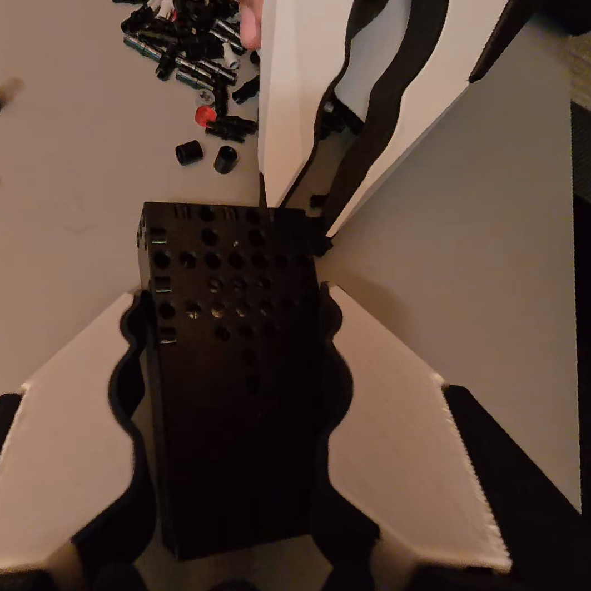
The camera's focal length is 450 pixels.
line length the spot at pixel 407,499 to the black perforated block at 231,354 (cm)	7.4
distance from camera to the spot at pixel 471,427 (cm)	8.6
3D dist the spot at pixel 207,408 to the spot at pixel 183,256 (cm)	4.8
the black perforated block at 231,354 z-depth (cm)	13.3
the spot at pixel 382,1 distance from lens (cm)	18.8
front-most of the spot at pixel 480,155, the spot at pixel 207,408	spot at pixel 207,408
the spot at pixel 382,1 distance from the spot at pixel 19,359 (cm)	18.5
